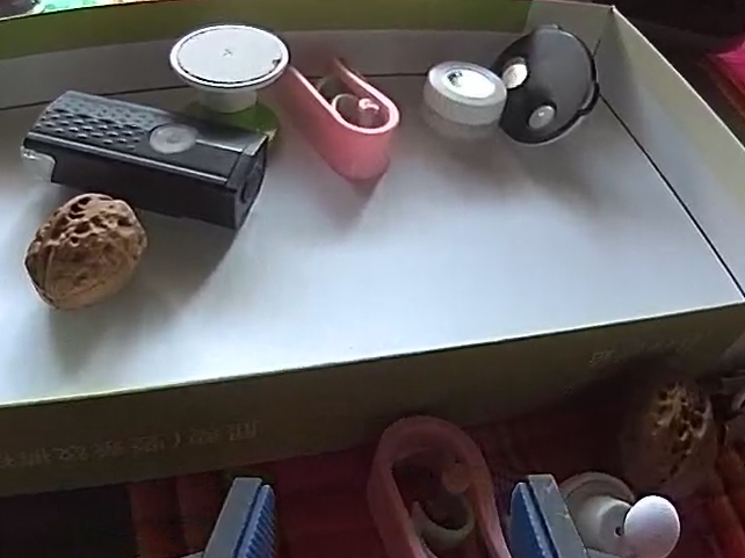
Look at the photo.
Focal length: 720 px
With the origin at the pink ear hook and x increasing to the right in the image, is the walnut's x coordinate positive or negative?

Negative

Imagine showing someone this image flipped left-to-right; which object would they see farther left, the white earbud at pixel 630,519 or the walnut?

The white earbud

A robot ignoring depth compares the image sizes of the pink clip and the white earbud at pixel 630,519. Would it underestimate or overestimate the true size of the pink clip relative to the white earbud at pixel 630,519?

Underestimate

Sorting the white round disc and the pink clip by pixel x in descending order, which comes first, the pink clip or the white round disc?

The pink clip

Which side of the pink ear hook, right or left in the image, would need padding to protect it from a sideways knock against the white earbud at pixel 630,519?

Right

In a coordinate system for this image where y increases upward, would the white round disc get a higher y value than the pink ear hook?

Yes

